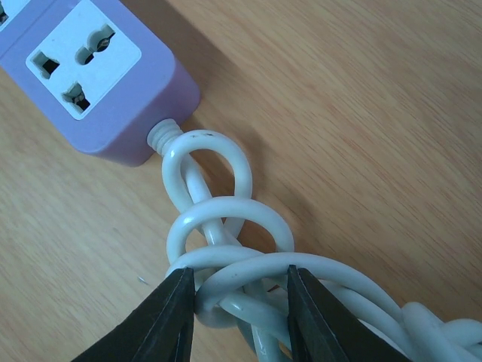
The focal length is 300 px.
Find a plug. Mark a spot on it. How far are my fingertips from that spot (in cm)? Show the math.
Where the fingertips would meet: pixel (240, 283), depth ≈ 9.5 cm
Plug: pixel (96, 71), depth ≈ 10.2 cm
Forward = object depth - fingertip depth = 10.2 - 9.5 = 0.7 cm
Right of the fingertips ≈ -5.0 cm
Down from the fingertips ≈ -7.1 cm
Distance = √(forward² + right² + down²) = √(0.7² + (-5.0)² + (-7.1)²) = 8.7 cm
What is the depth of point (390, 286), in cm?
11.5
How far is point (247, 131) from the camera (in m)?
0.127
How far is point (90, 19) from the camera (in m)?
0.104
